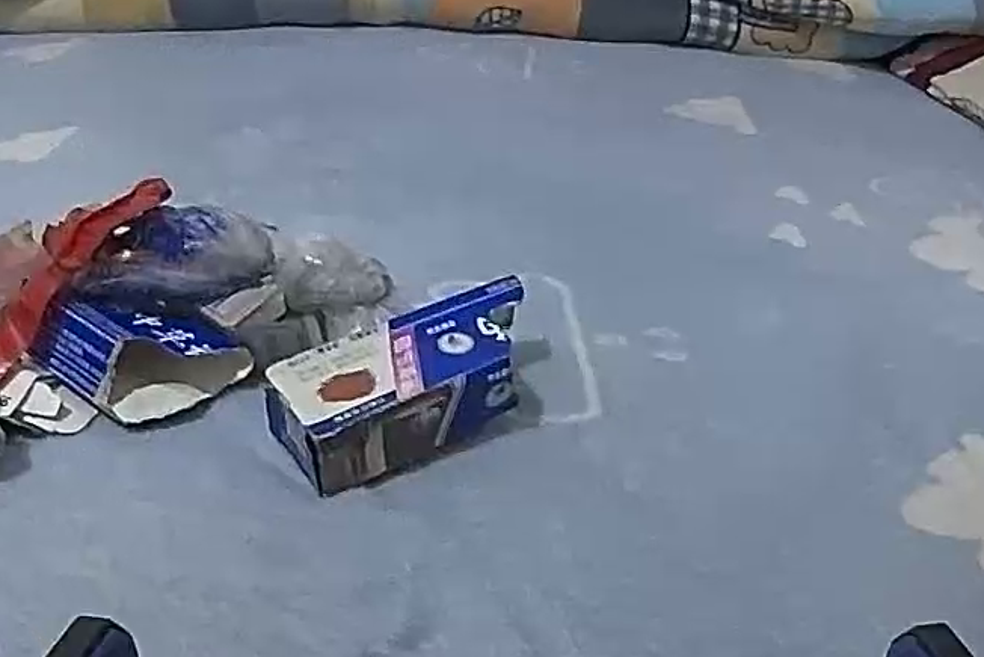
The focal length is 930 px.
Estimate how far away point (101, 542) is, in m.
0.310
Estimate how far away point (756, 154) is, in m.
0.721
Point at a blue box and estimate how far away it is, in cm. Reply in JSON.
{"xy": [372, 402], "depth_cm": 34.4}
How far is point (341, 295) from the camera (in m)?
0.423
